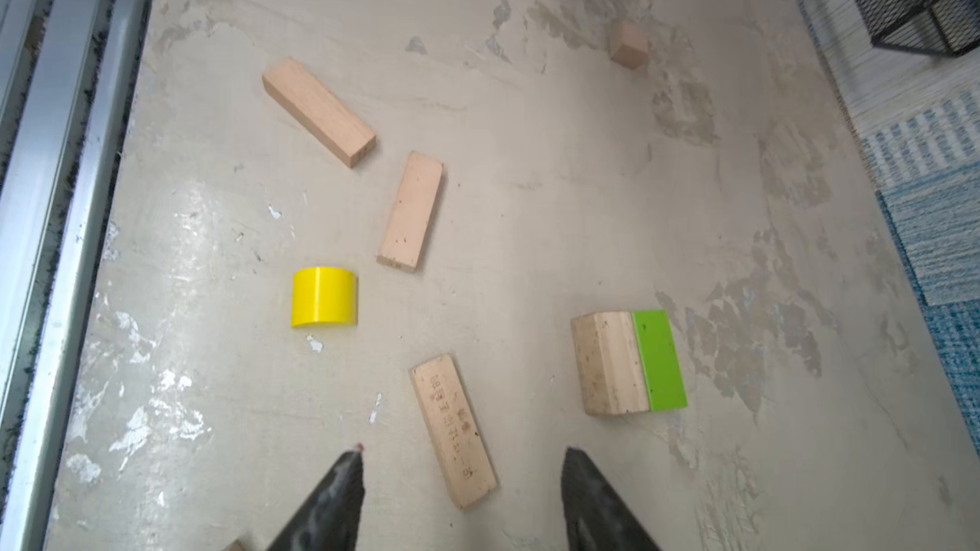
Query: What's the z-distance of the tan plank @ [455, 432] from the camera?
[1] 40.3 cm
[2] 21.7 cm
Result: [2]
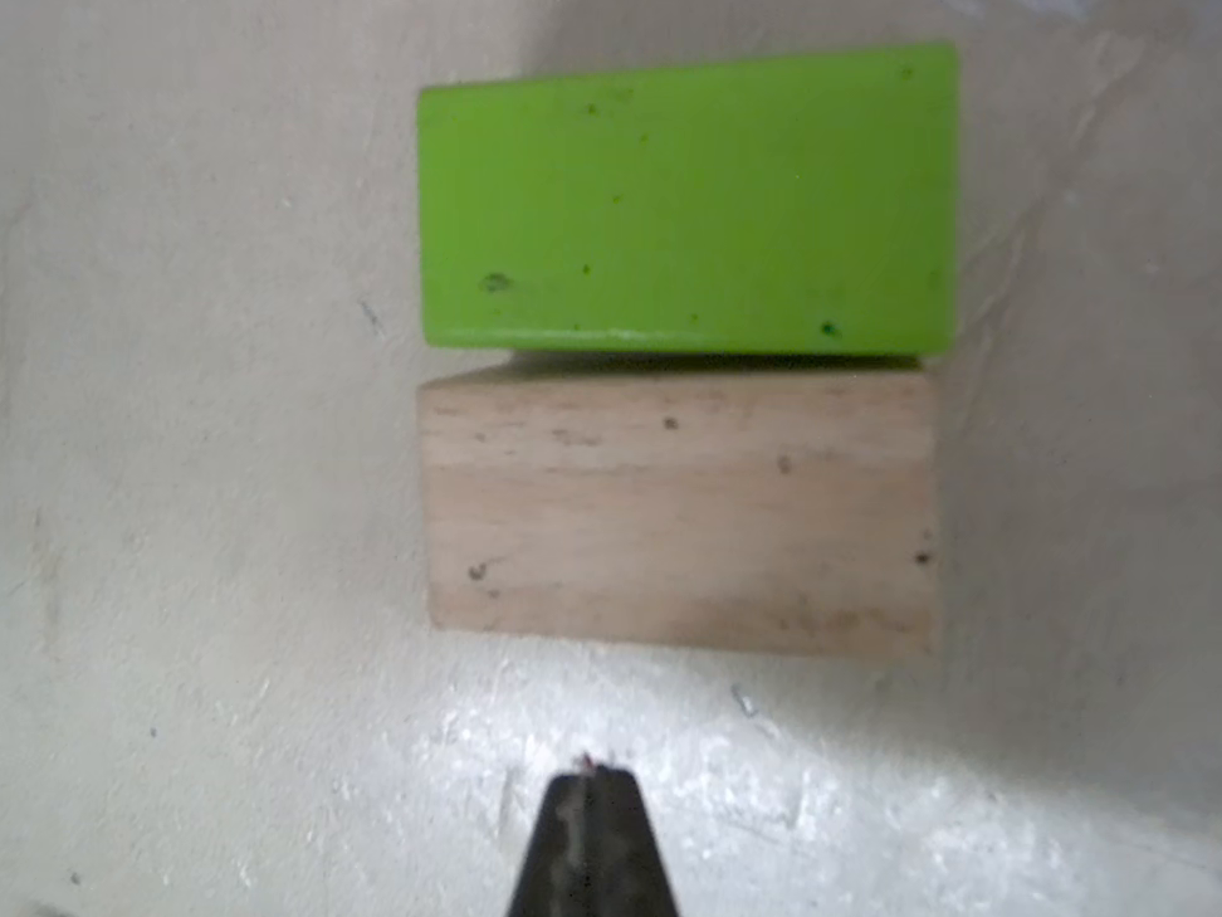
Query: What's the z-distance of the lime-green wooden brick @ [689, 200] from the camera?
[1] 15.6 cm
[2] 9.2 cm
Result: [2]
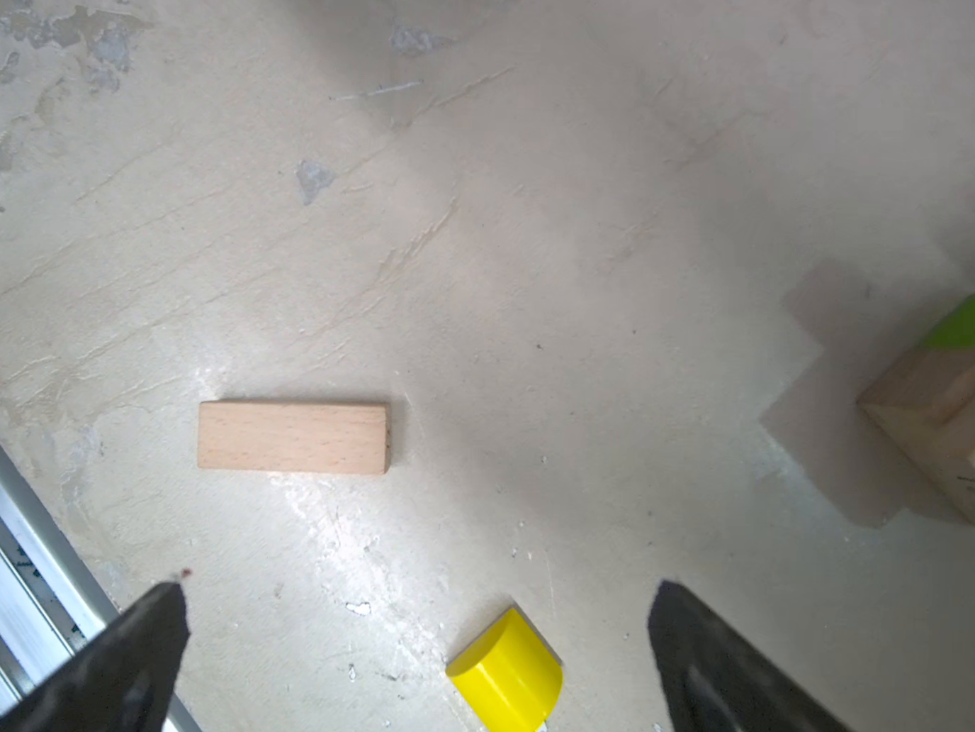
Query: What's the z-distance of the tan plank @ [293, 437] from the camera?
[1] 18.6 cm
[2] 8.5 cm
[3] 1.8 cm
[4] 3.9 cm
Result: [1]
